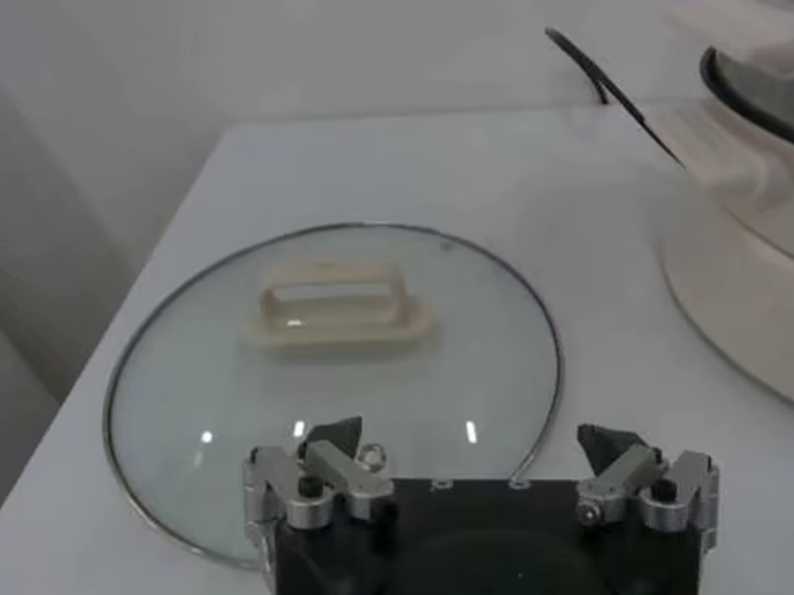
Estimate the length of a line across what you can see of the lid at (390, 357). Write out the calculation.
Actual span ≈ 26.9 cm
Opposite edges: (108, 454), (543, 306)
Span in pixels = √((543 - 108)² + (454 - 306)²) = 459 px
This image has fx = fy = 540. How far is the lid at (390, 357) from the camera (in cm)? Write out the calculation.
Distance from the camera = focal length × actual span / span in pixels = 540 × 26.9 / 459 = 31.6 cm
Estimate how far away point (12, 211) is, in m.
0.642
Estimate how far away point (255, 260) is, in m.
0.406
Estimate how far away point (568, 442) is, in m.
0.290
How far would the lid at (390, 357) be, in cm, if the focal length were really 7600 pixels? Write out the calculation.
Distance from the camera = focal length × actual span / span in pixels = 7600 × 26.9 / 459 = 445.4 cm
